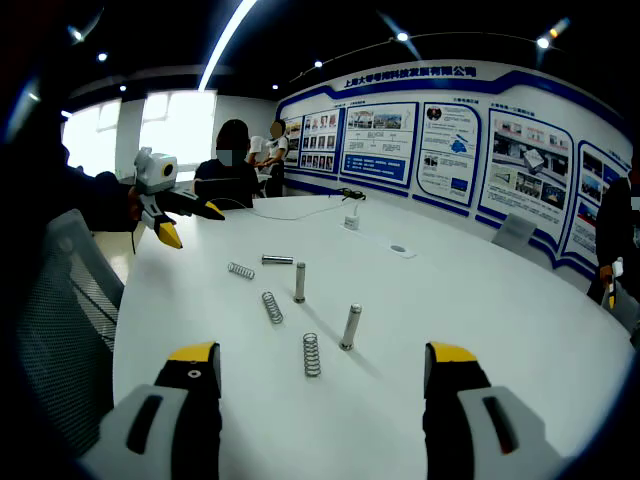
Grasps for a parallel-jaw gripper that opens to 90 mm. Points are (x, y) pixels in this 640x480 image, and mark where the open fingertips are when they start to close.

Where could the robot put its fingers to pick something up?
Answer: [[258, 312], [284, 306]]

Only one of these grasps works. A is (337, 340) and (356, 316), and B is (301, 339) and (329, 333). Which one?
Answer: A

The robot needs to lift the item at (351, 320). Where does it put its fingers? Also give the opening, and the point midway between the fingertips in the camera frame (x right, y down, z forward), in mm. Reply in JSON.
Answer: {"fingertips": [[336, 340], [362, 318]], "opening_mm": 47, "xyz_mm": [28, 85, 207]}

